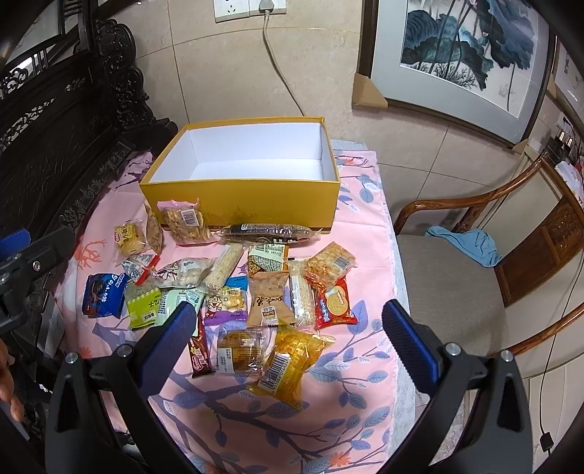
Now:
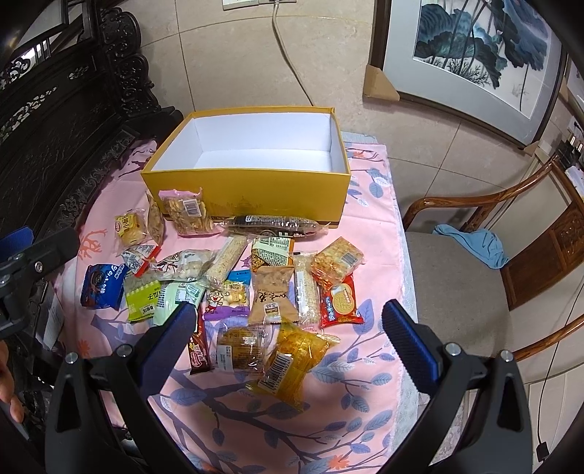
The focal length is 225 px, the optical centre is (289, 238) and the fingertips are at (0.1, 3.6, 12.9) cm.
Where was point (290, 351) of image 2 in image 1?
[288, 351]
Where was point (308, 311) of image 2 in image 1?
[303, 313]
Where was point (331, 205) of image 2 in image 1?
[323, 211]
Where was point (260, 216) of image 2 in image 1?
[255, 224]
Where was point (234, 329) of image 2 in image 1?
[234, 332]
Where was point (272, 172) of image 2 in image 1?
[266, 182]
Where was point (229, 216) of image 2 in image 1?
[225, 225]
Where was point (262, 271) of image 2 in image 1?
[259, 277]
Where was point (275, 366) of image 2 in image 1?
[273, 366]
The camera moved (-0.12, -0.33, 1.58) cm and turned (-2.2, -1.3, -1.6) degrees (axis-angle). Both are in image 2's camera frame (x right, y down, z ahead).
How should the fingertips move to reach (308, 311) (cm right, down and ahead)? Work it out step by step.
Match in image 1: (303, 313)
Lens distortion: small
Without the rotation = (303, 313) rotated by (2.2, 1.3, 1.6) degrees = (306, 304)
Parallax in y = 304 − 311 = -7 px, too small to triangulate
Depth by eye ≈ 28.0 cm
Right of the camera ≈ 2.4 cm
Down from the camera ≈ 9.4 cm
From the fingertips = (right, down, depth) − fingertips = (2.4, 9.4, 28.0) − (0.1, 3.6, 12.9) = (2.3, 5.8, 15.1) cm
Between the fingers? no
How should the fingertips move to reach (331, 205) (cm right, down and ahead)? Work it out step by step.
Match in image 1: (323, 211)
Lens distortion: small
Without the rotation = (323, 211) rotated by (2.2, 1.3, 1.6) degrees = (329, 203)
Parallax in x = 329 − 331 = -2 px, too small to triangulate
Depth by eye ≈ 32.8 cm
Right of the camera ≈ 6.2 cm
Down from the camera ≈ -5.0 cm
From the fingertips = (right, down, depth) − fingertips = (6.2, -5.0, 32.8) − (0.1, 3.6, 12.9) = (6.1, -8.6, 19.9) cm
Between the fingers? no
